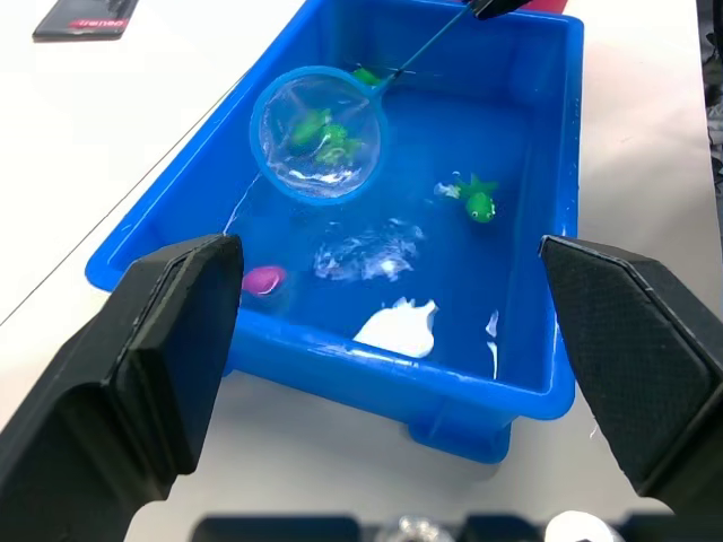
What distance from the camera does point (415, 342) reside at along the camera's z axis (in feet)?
0.768

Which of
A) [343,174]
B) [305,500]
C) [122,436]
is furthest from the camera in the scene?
[343,174]

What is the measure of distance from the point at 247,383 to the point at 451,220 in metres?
0.154

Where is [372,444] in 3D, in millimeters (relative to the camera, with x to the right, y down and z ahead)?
(6, 84, 214)

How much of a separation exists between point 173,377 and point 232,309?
2.9 centimetres

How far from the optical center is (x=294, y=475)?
20.5 cm

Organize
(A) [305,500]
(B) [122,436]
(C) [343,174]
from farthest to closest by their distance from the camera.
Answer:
(C) [343,174] → (A) [305,500] → (B) [122,436]

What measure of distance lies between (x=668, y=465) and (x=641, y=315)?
0.021 meters

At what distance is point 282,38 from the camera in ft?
0.921

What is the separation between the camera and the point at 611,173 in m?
0.326

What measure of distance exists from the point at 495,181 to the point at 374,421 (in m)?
0.180

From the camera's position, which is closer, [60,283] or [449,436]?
[449,436]

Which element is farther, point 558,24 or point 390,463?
point 558,24

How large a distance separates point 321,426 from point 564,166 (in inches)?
7.10

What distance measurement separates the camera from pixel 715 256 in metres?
0.284

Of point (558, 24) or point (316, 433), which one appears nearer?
point (316, 433)

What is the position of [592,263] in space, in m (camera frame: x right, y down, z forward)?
(0.042, -0.001, 0.079)

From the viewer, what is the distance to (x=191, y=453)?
6.7 cm

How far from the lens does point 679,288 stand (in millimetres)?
66

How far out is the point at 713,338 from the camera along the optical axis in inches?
2.29

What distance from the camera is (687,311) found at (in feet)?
0.204

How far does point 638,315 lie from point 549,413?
0.101 metres

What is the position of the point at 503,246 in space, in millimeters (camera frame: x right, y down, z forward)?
(87, -14, 268)
